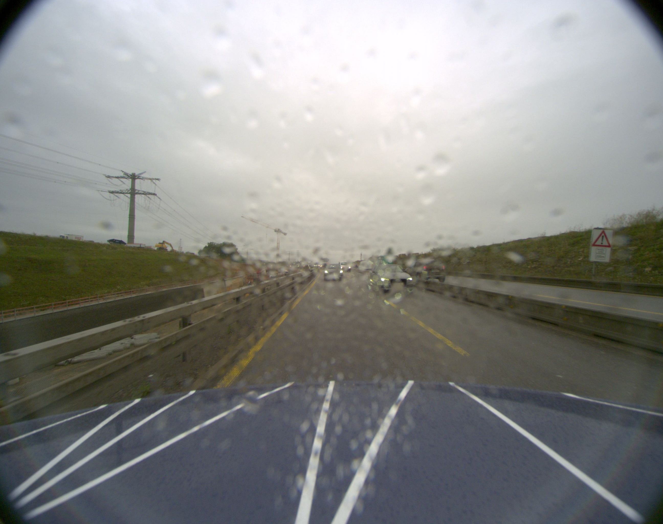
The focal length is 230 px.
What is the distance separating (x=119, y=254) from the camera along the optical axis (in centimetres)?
5921

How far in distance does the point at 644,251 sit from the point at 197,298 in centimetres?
8104

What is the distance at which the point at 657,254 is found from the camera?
15201mm

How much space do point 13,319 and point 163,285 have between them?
100 feet

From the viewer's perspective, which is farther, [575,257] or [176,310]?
[176,310]

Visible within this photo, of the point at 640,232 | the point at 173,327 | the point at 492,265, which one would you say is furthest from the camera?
the point at 492,265

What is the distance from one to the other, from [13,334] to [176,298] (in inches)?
1188

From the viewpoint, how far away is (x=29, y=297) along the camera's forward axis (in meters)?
34.2

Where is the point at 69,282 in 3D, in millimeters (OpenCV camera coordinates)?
(-46511, 3197, 41060)

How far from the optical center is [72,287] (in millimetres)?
40532

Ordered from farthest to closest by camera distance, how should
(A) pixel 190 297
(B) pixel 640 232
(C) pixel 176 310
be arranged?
1. (A) pixel 190 297
2. (C) pixel 176 310
3. (B) pixel 640 232

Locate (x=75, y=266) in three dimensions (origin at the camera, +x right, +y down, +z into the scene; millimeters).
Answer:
(-50504, 364, 45651)

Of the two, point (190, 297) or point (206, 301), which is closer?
point (190, 297)

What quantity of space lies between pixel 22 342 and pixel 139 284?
24.2m

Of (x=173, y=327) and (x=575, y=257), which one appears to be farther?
(x=575, y=257)

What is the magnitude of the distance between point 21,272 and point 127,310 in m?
14.9

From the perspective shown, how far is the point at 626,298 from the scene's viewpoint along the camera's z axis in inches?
359

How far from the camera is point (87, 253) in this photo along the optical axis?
170 ft

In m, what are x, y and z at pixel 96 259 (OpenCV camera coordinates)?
(-52.16, -1.05, 51.48)

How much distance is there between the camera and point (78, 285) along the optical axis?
4201cm

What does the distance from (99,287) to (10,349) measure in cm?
1819

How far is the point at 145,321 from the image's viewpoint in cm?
4851

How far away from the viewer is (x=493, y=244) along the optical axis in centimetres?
3556
